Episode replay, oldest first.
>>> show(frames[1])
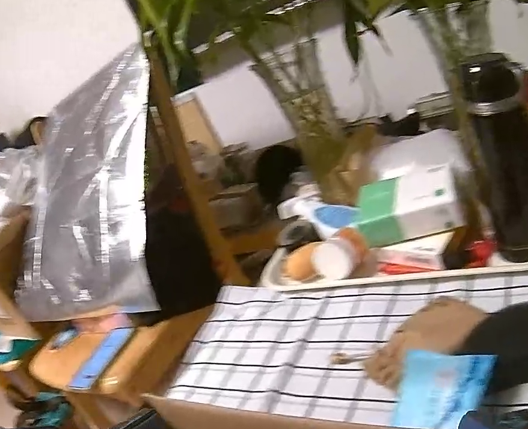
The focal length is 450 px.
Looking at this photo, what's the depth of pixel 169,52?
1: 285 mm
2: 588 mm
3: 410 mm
2

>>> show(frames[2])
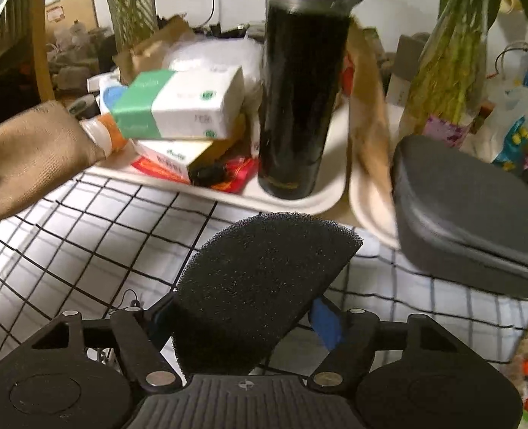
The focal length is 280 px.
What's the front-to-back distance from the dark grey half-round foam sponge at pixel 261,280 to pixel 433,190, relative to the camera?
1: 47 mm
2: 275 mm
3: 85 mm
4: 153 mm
3

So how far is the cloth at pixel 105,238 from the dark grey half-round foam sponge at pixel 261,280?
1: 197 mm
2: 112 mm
1

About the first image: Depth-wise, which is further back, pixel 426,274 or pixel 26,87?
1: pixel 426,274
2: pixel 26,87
2

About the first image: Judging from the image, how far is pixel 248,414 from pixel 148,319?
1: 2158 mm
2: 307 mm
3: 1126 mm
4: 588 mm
4

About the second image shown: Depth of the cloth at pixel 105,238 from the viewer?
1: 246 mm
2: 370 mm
1

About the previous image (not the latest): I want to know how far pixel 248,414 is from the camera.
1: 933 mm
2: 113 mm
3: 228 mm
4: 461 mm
3

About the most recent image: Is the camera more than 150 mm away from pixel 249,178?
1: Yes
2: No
1

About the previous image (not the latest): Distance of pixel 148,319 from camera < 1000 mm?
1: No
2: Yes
2

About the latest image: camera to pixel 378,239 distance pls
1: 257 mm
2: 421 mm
1

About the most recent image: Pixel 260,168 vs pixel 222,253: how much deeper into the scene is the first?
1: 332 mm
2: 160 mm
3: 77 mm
2

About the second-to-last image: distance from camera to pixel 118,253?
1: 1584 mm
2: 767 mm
2

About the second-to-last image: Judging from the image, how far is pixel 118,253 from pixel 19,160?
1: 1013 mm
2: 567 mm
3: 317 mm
2

